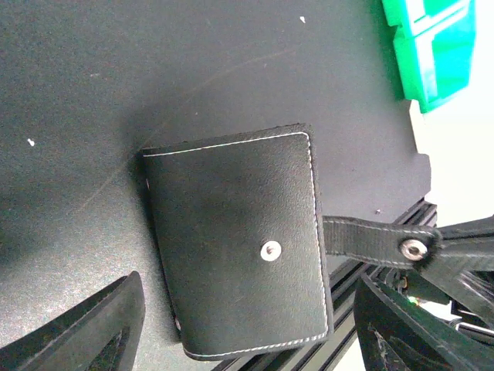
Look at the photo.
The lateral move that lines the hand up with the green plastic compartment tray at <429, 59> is 22.8 cm to the right.
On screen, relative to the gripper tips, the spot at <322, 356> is lower.
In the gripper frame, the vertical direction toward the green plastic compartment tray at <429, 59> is up.
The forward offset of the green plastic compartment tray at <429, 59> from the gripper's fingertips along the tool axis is 34.8 cm.
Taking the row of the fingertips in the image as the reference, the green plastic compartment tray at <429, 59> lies above it.
